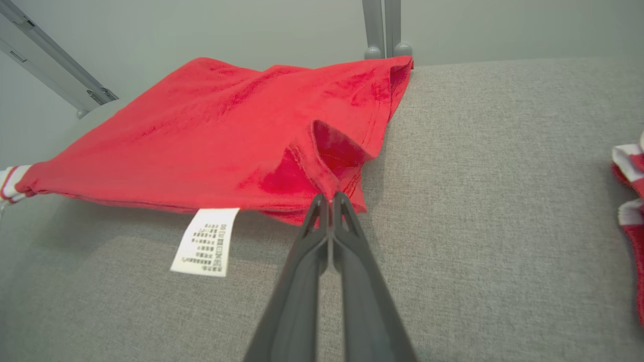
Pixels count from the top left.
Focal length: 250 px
the point at 150,19 distance from viewpoint: 61.9 cm
the point at 539,154 depth from viewpoint: 20.0 cm
the point at 189,293 camera range: 21.0 cm
closer: the point at 84,255 or the point at 461,345: The point at 461,345
